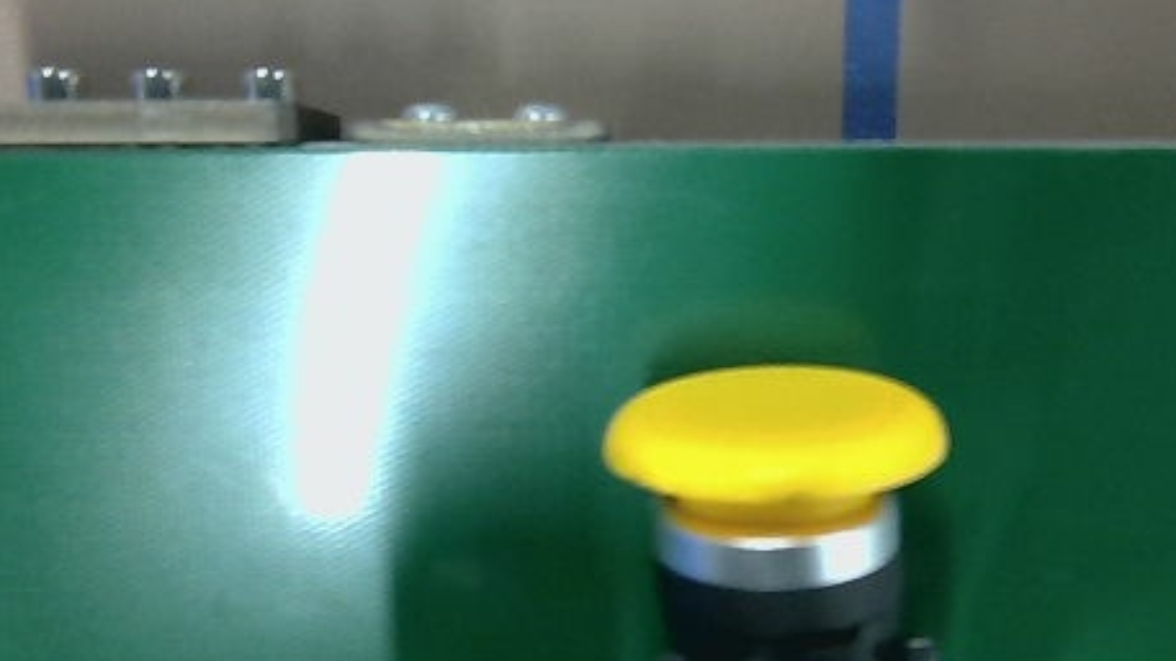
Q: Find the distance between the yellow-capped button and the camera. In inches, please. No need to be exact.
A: 6
